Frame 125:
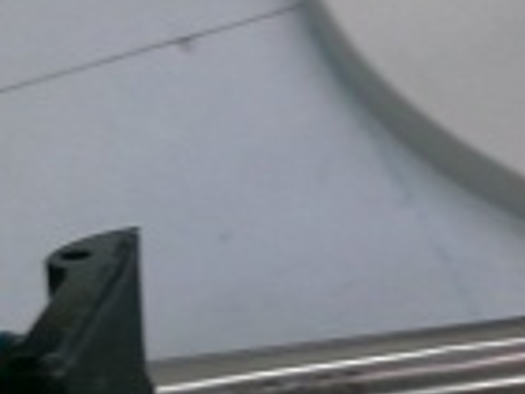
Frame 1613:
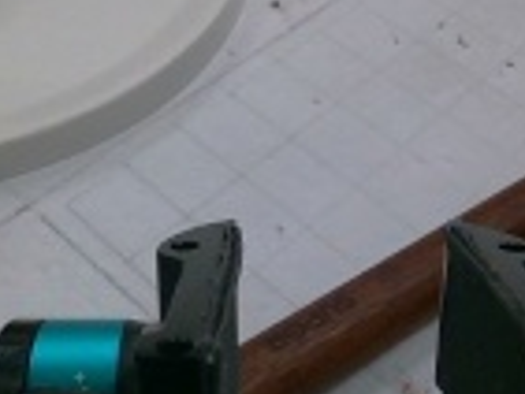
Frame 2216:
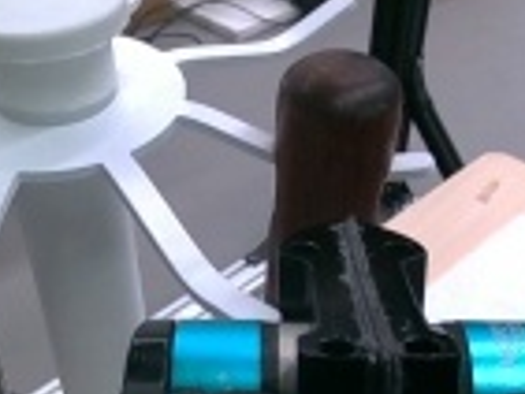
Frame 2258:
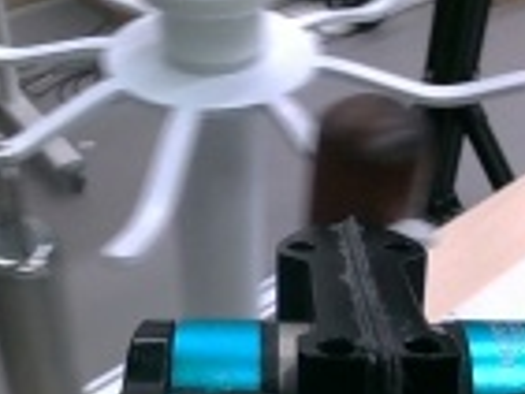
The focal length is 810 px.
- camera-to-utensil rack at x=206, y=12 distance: 0.137 meters
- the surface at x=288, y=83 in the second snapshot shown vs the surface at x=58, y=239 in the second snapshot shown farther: the surface at x=288, y=83 in the second snapshot shown
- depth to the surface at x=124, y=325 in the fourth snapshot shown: 1.533 meters
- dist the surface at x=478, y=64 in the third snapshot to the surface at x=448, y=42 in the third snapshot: 0.150 meters
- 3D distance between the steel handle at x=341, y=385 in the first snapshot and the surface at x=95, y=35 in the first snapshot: 0.121 meters
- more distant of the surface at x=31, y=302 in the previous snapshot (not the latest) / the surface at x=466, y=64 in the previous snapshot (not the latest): the surface at x=466, y=64 in the previous snapshot (not the latest)
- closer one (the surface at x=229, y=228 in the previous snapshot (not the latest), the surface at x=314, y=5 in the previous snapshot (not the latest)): the surface at x=229, y=228 in the previous snapshot (not the latest)
